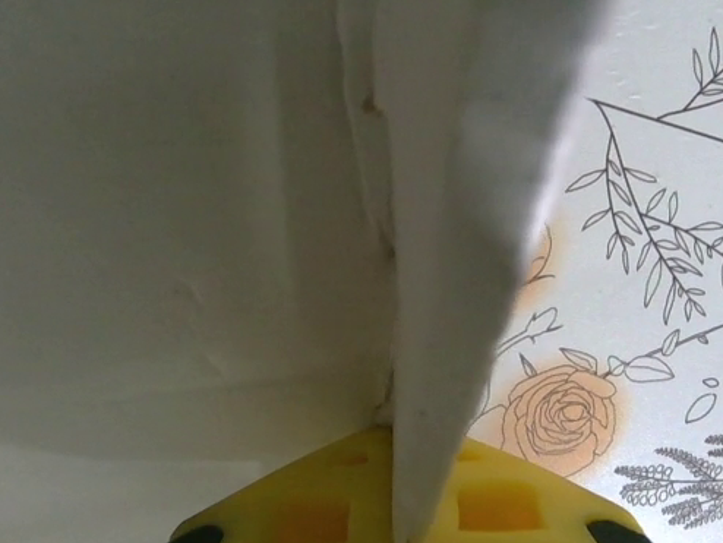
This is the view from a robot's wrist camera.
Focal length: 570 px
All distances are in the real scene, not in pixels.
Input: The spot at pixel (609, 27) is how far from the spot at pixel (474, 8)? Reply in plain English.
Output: They're about 3.7 cm apart.
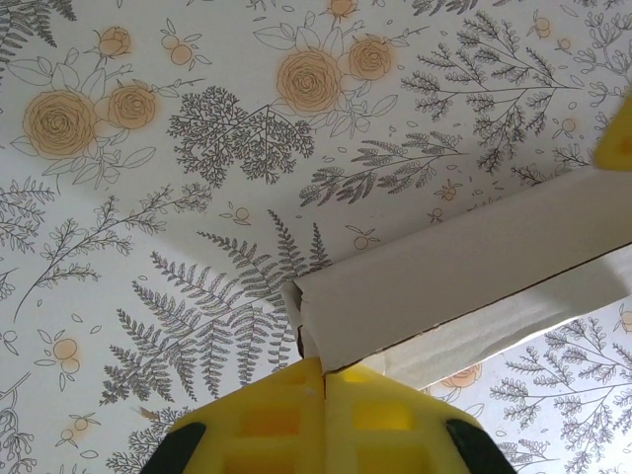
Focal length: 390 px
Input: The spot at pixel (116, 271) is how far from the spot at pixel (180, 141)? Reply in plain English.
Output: They're about 8.4 cm apart.
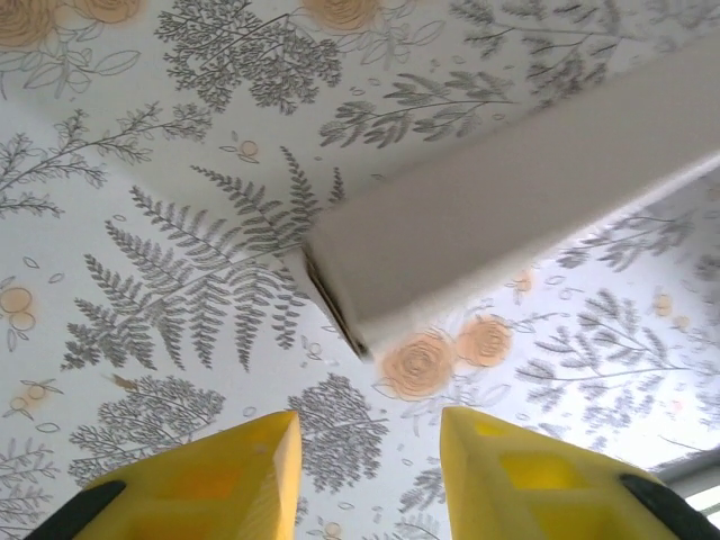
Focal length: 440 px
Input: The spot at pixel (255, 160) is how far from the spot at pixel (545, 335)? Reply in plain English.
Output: They're about 18.7 cm apart.
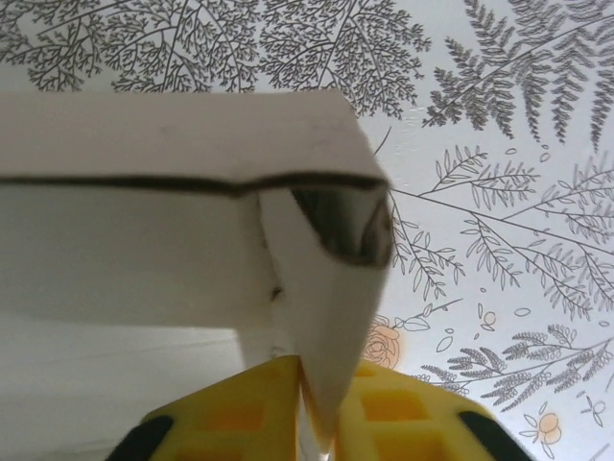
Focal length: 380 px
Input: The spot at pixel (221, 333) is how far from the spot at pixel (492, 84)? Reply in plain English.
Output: They're about 14.1 cm apart.
